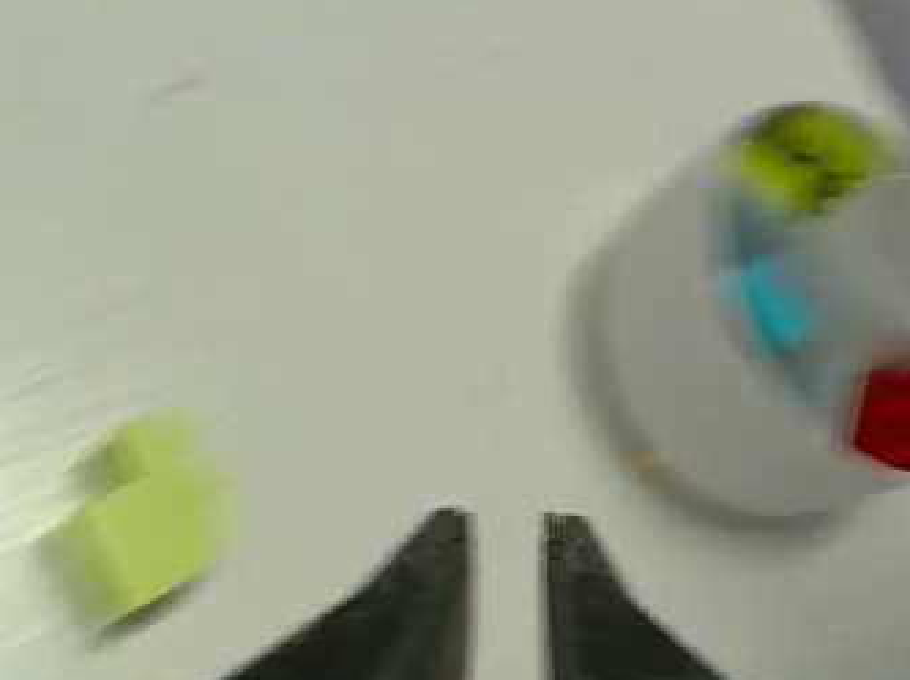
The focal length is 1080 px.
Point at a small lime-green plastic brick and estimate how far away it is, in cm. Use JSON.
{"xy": [143, 536], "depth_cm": 29.0}
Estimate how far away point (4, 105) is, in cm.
33.0
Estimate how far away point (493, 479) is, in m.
0.39
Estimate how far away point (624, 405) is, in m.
0.43
